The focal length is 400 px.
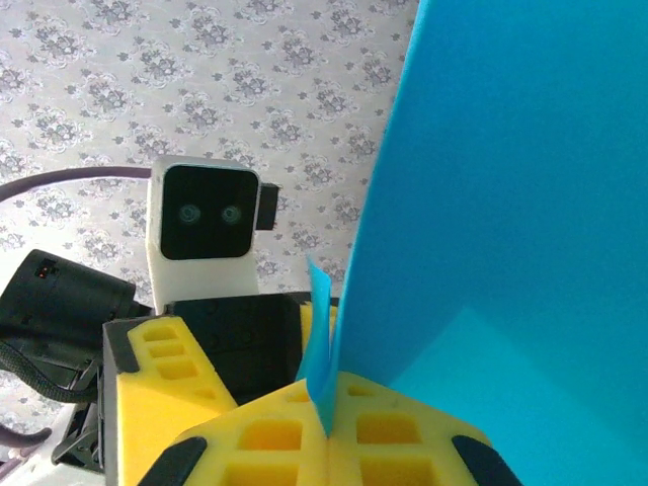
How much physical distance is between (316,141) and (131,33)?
0.294 metres

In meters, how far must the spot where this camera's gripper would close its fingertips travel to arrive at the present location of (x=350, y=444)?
0.032

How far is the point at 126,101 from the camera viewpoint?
55.2cm

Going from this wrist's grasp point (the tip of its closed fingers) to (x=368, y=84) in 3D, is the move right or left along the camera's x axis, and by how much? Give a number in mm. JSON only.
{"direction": "right", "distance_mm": 65}

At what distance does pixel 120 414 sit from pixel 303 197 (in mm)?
561

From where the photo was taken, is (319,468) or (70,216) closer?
(319,468)

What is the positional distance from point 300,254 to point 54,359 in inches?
19.06

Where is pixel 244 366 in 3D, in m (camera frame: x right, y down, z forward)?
(-0.037, 0.057, 0.183)

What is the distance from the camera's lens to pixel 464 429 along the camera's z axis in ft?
0.212

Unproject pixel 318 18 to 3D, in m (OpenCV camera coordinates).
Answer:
(-0.010, -0.327, 0.571)

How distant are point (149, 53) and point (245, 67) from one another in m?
0.131

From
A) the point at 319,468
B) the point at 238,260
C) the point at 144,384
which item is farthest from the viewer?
the point at 238,260

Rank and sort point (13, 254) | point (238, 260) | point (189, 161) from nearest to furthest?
1. point (189, 161)
2. point (238, 260)
3. point (13, 254)

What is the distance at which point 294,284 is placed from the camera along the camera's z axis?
696 millimetres

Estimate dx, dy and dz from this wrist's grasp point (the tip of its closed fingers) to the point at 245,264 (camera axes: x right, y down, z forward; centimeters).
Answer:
(-4.0, -2.5, 10.0)

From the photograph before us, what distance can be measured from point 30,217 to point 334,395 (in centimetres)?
62.2

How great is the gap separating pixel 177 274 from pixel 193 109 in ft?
1.525

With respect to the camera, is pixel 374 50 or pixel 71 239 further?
pixel 374 50

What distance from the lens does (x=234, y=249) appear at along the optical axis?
0.616 feet

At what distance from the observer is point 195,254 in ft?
0.591

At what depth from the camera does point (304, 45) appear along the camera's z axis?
57.8 cm

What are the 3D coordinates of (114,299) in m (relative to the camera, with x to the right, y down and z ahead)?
(-0.118, 0.031, 0.221)

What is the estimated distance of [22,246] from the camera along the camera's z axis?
546mm

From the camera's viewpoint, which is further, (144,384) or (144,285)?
(144,285)

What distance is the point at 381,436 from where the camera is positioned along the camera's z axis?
72mm

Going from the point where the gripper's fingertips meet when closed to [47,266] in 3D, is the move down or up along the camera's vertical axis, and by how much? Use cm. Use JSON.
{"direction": "up", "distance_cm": 2.3}

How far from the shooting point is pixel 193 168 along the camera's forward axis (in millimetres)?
167
